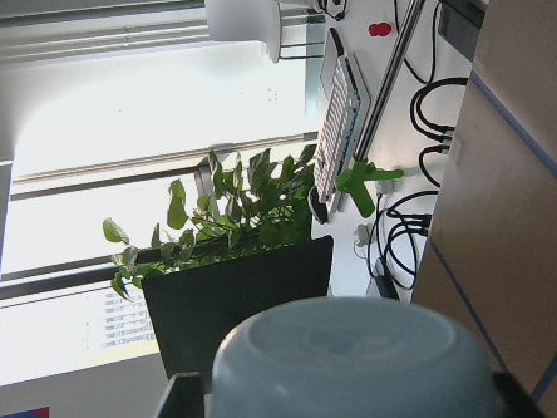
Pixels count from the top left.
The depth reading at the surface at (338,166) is 1253 mm.
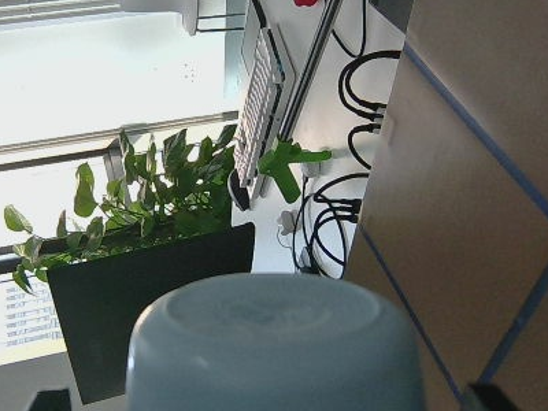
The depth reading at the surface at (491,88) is 488 mm.
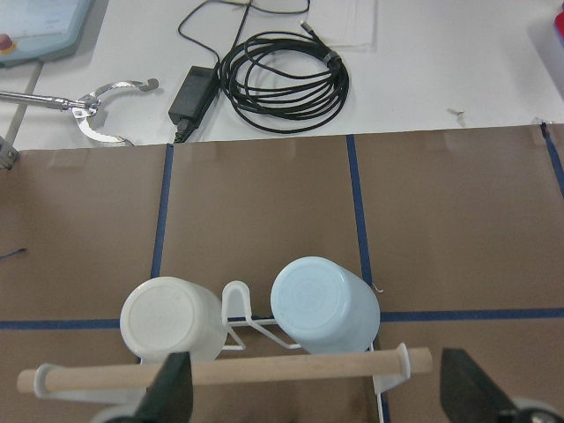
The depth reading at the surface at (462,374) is 128 mm.
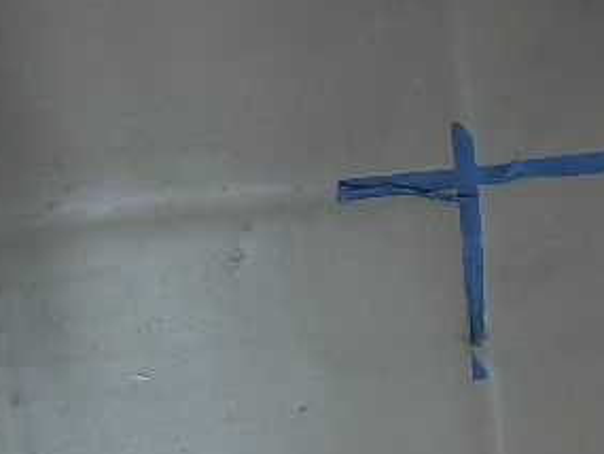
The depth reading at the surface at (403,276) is 490 mm.
